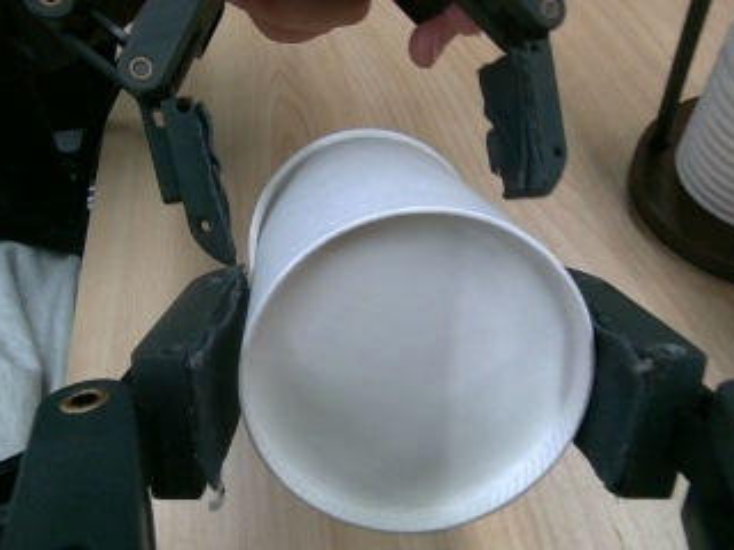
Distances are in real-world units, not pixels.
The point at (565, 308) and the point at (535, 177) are 71mm apart.
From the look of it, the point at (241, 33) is 371mm from the camera.
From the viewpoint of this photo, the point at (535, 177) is 135mm away.
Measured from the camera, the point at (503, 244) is 71mm away.
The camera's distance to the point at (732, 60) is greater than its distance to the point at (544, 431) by 91mm.
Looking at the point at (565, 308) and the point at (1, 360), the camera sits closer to the point at (565, 308).
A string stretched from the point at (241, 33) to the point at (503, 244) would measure 367mm.
